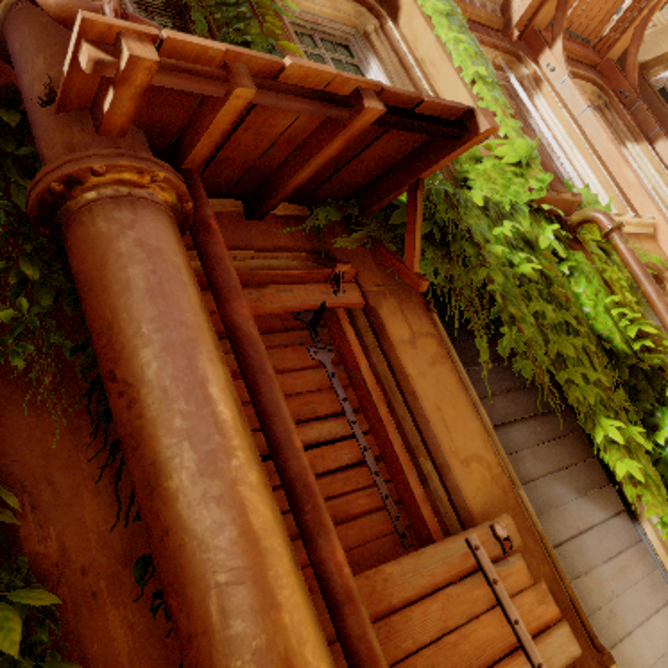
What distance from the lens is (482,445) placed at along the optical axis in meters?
4.19

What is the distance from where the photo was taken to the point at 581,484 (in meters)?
4.74

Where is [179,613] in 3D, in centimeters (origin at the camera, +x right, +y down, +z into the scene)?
(-55, 103, 213)

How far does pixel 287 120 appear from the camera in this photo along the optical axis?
11.3ft

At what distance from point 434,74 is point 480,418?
4580 millimetres

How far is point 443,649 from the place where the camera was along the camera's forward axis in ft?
10.2

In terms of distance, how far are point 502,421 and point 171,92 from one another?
11.2 feet

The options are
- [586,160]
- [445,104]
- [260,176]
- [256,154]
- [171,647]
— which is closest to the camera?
[171,647]

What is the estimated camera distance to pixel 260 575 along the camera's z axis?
213cm

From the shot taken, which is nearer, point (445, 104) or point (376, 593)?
point (376, 593)

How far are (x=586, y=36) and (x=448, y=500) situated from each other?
9.76 meters

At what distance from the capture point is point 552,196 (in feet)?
20.0

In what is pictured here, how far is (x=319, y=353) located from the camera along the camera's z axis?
4.26 metres

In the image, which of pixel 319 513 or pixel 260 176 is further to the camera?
pixel 260 176

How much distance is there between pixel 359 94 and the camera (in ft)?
10.4

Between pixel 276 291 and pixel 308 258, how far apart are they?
0.63 metres

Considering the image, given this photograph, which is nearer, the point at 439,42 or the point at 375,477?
the point at 375,477

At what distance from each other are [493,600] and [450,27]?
6.51 metres

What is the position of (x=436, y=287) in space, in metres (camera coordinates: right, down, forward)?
(0.88, -0.38, 4.77)

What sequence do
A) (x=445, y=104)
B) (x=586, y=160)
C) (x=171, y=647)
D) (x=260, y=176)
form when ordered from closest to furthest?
(x=171, y=647), (x=445, y=104), (x=260, y=176), (x=586, y=160)

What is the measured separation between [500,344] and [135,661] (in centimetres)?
341

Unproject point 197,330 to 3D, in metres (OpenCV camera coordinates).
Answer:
(-0.58, 0.00, 2.67)

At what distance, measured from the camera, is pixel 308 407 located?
3977 mm
